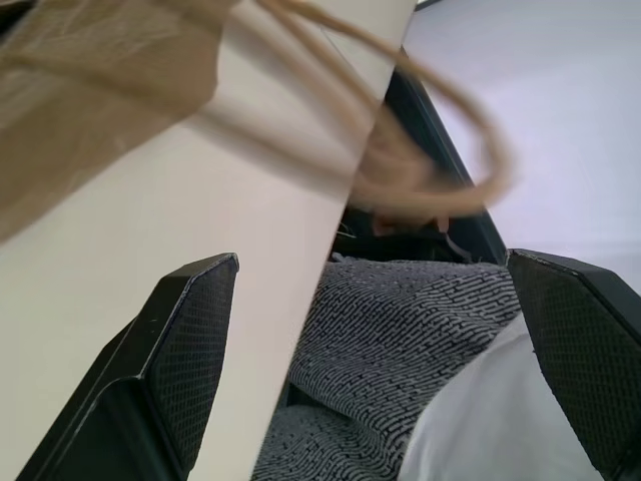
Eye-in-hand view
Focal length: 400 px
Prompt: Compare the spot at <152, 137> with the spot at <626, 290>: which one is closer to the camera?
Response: the spot at <626, 290>

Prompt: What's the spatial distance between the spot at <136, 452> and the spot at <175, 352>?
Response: 16 millimeters

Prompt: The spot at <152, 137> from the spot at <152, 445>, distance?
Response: 196 millimeters

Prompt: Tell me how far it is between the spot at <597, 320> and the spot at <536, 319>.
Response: 25 millimeters

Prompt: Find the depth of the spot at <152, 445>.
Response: 62 millimeters

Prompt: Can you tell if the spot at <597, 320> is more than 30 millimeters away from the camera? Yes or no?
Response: yes

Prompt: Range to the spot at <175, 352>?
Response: 67 millimeters

